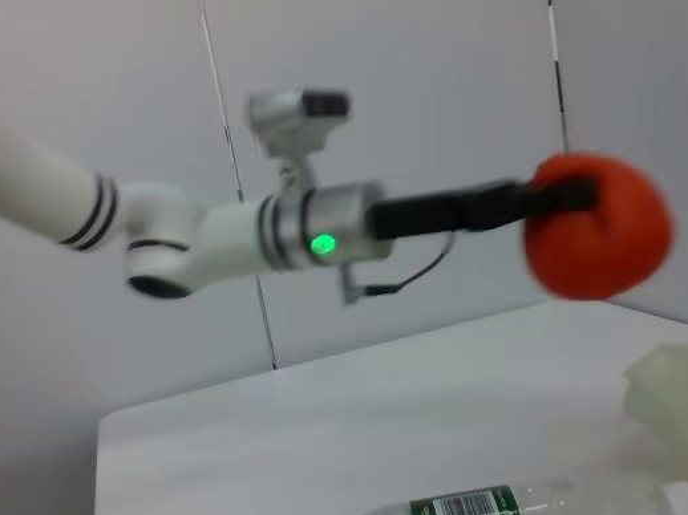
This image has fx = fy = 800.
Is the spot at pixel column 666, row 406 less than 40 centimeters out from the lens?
No.
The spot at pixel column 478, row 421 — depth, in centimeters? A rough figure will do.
67 centimeters.
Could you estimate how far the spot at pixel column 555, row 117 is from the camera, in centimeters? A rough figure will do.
97 centimeters.
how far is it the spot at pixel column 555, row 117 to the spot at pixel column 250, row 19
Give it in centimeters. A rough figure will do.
38 centimeters.
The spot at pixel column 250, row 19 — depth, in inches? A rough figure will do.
34 inches.
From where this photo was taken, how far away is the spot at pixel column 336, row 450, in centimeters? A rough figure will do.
66 centimeters.
